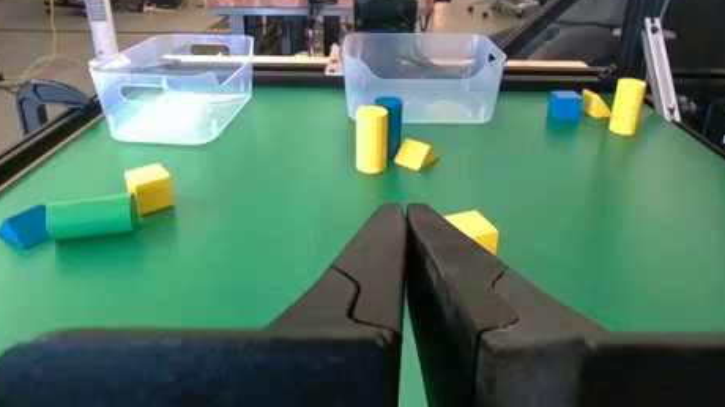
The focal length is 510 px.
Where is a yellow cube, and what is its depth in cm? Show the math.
Location: (148, 180)
Edge pixels: (144, 166), (155, 210)
Size in the image = √((155 - 144)² + (210 - 166)²) = 45 px
Real size ≈ 4.1 cm
Distance from the camera = focal length · real size / size in the image = 510 · 4.1 / 45 = 46.5 cm
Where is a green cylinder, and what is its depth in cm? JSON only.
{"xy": [90, 216], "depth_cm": 40.0}
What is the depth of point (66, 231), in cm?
39.7
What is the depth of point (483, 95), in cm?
60.1
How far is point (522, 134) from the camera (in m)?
0.602
